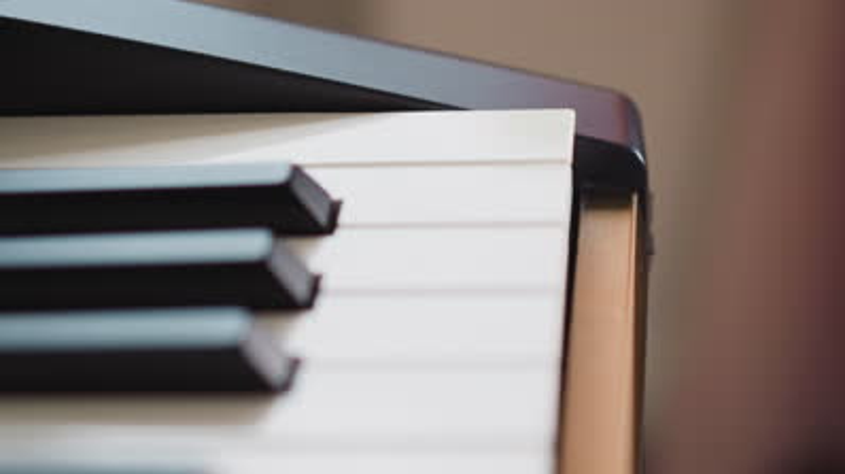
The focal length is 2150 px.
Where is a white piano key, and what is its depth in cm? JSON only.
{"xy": [427, 328], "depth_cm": 36.8}
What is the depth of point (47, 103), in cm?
44.0
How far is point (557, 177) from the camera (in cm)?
39.5
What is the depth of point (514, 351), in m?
0.359
